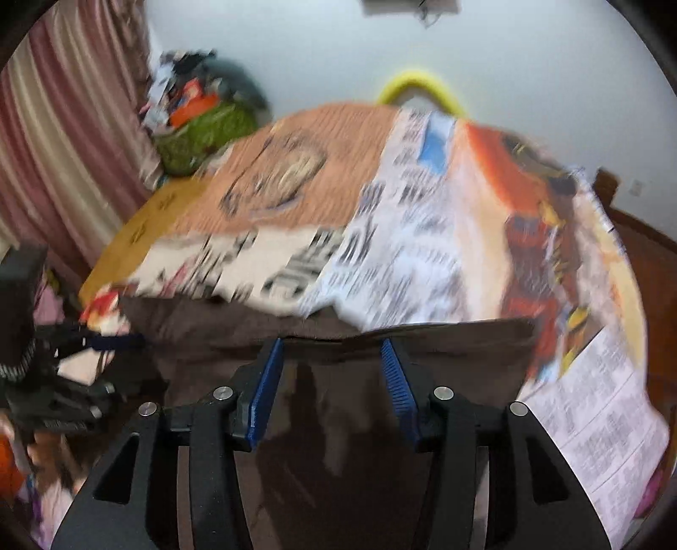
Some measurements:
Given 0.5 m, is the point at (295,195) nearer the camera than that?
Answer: Yes
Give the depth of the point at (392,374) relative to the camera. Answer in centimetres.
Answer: Around 9.7 cm
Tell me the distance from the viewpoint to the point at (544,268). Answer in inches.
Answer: Around 8.5 in
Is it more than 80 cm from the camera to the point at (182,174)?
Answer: Yes
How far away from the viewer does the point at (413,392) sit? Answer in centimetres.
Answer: Around 7.7 cm
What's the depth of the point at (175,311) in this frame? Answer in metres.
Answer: Around 0.212 m
